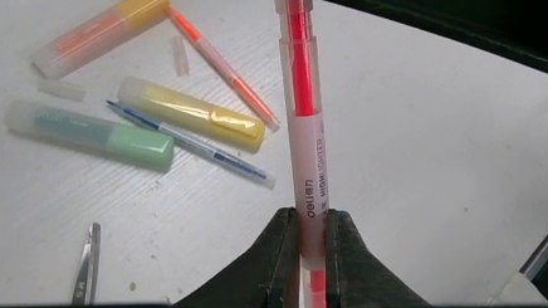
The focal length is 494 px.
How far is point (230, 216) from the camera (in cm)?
38.7
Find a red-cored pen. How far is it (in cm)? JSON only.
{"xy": [306, 108], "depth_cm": 12.8}
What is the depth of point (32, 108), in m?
0.361
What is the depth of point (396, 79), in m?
0.477
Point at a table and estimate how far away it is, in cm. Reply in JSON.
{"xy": [459, 171], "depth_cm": 46.3}
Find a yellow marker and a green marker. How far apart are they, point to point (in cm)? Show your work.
Yellow marker: at (189, 112), depth ≈ 39.3 cm
Green marker: at (88, 133), depth ≈ 36.3 cm
Offset in the image plane ≈ 6.9 cm
Depth offset = 39.3 - 36.3 = 3.0 cm
Straight-line distance = √(offset in the image plane² + depth offset²) = √(6.9² + 3.0²) = 7.5 cm
